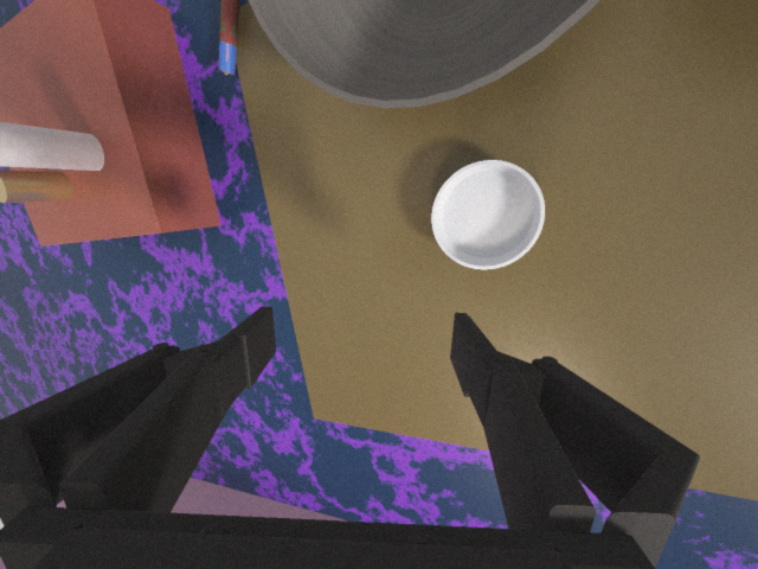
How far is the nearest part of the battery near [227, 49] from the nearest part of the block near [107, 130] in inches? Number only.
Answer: 1.7
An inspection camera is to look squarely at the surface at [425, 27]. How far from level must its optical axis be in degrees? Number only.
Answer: 83
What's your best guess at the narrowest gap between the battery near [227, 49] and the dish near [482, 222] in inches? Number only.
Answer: 6.7
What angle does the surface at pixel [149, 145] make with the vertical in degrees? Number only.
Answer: 0
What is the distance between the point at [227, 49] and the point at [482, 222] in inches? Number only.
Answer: 8.1
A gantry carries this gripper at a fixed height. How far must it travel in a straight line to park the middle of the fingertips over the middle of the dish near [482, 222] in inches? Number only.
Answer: 2.7
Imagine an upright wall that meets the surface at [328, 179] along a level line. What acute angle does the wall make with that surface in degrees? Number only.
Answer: 90
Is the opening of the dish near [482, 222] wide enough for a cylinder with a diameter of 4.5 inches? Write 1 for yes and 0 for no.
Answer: 0
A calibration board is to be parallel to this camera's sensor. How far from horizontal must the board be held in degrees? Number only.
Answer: 28
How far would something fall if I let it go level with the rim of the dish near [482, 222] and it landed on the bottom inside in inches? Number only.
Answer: 0.5
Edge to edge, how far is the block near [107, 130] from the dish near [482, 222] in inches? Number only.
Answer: 7.5
